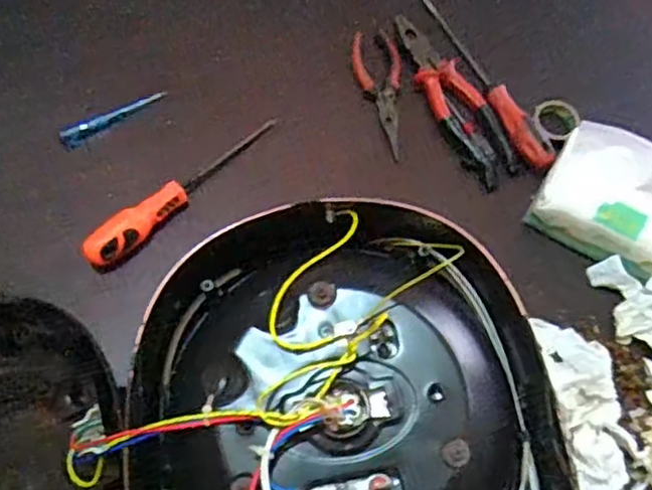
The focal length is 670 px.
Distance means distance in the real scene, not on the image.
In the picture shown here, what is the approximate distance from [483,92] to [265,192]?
25.4 centimetres

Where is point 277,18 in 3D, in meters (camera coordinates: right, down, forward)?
(-0.054, -0.250, 0.735)

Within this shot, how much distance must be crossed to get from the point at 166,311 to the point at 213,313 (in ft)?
0.13

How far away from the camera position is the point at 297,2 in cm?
73.8

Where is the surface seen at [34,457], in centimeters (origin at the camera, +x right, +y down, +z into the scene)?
(-22.6, 16.5, 51.8)

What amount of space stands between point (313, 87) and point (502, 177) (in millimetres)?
220

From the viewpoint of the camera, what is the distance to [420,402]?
15.00 inches

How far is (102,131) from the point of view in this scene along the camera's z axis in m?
0.68

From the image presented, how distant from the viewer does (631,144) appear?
1.893ft

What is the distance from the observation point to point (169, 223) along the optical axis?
2.104 ft

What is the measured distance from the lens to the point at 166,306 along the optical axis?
534 millimetres

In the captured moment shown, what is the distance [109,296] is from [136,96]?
0.22 metres

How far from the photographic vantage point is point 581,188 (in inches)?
23.16

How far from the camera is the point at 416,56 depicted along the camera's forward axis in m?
0.70

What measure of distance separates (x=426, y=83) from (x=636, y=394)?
0.36m

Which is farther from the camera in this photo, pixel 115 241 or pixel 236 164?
pixel 236 164

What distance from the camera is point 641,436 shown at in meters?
0.55

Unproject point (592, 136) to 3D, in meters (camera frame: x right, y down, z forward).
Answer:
(0.235, -0.096, 0.589)

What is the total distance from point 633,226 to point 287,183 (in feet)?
1.05

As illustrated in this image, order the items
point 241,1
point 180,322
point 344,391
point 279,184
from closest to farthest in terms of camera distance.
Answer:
point 344,391 → point 180,322 → point 279,184 → point 241,1

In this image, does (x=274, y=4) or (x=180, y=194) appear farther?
(x=274, y=4)

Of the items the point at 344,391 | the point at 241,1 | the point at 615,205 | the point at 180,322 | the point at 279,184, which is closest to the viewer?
the point at 344,391

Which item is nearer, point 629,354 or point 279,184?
point 629,354
